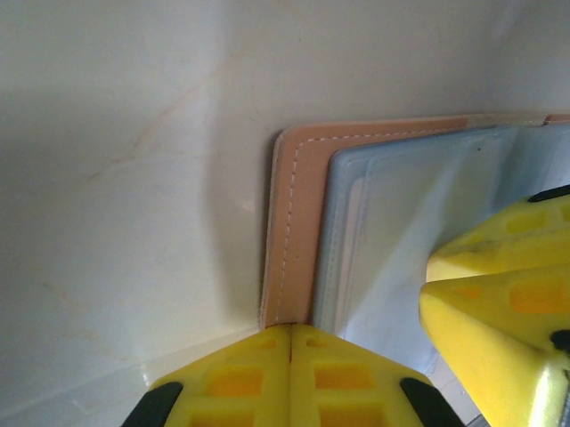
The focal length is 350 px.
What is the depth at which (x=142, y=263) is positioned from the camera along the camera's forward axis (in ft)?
0.215

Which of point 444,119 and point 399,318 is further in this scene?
point 399,318

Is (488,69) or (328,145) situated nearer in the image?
(328,145)

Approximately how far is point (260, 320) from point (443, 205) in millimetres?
61

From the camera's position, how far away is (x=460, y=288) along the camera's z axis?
84 mm

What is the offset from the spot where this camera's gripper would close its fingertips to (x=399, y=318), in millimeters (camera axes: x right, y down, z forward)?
(35, -1, 19)

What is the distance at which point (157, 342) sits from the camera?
0.245 ft

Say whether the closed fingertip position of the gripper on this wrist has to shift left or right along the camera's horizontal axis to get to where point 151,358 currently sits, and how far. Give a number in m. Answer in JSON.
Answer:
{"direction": "left", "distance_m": 0.031}

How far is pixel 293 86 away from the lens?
66 millimetres

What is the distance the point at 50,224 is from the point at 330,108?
5.5 cm

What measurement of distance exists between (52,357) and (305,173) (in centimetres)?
5.9

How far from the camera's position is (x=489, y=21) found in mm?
88

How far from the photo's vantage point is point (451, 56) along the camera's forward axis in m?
0.085

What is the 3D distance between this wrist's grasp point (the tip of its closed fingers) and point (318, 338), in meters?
0.014

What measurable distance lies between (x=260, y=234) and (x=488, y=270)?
0.064 m

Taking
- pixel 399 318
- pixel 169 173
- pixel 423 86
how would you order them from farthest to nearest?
pixel 399 318 > pixel 423 86 > pixel 169 173

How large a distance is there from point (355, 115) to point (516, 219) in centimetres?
6.1

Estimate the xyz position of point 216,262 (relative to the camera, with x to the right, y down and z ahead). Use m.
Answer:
(-0.015, 0.011, 0.074)

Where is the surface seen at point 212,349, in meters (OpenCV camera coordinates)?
(-0.018, 0.033, 0.084)

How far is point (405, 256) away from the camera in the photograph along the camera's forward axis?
0.101 metres

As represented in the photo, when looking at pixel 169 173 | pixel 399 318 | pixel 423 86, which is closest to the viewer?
pixel 169 173

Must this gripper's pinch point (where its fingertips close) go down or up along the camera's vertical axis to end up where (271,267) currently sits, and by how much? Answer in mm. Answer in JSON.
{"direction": "up", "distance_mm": 23}

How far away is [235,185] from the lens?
2.71 inches

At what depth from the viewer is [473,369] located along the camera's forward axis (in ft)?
0.259

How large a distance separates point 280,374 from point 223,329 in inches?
0.88

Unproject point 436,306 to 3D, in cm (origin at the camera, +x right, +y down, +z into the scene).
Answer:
(3.8, 2.3, 8.7)

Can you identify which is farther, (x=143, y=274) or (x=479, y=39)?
(x=479, y=39)
